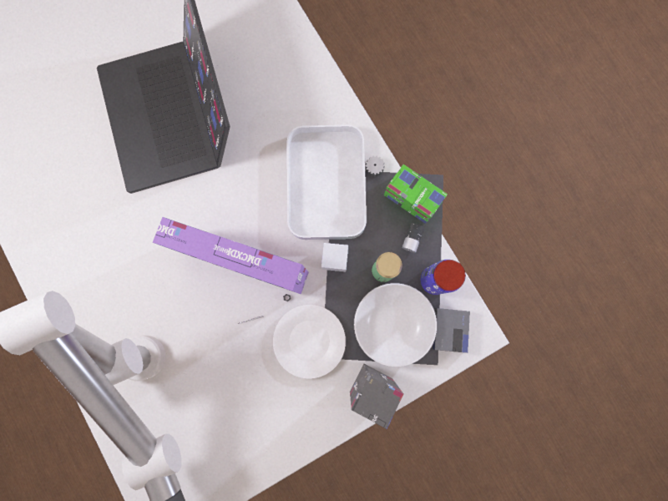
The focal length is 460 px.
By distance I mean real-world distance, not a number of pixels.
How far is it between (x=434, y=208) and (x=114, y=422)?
748 mm

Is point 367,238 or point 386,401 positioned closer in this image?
point 386,401

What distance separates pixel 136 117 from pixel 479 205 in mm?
1200

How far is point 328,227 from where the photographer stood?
1.087 metres

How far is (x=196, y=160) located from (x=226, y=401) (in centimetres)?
56.2

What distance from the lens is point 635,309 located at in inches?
65.96

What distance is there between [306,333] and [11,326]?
55.9 cm

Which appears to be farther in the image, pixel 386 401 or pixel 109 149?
pixel 109 149

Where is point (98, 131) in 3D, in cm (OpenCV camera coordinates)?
(-57.2, -29.0, 113.1)

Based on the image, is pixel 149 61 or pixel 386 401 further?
pixel 149 61

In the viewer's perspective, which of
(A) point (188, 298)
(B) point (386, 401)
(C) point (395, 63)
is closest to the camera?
(B) point (386, 401)

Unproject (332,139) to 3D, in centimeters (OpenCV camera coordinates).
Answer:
(-0.3, -26.8, 111.5)

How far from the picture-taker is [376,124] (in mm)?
1781

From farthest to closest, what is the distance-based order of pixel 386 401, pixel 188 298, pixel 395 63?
pixel 395 63
pixel 188 298
pixel 386 401

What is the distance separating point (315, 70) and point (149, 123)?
42.2 centimetres

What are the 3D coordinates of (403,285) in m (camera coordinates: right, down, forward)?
(0.154, 0.078, 1.025)

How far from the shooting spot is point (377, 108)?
1789 millimetres

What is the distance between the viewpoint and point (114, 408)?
2.668 feet

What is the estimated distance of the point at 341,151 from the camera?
1.110 metres

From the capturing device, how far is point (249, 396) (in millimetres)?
1045

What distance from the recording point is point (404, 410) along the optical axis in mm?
1644

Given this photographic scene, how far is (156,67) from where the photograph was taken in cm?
113.6

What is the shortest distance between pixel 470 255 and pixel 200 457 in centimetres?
113.7
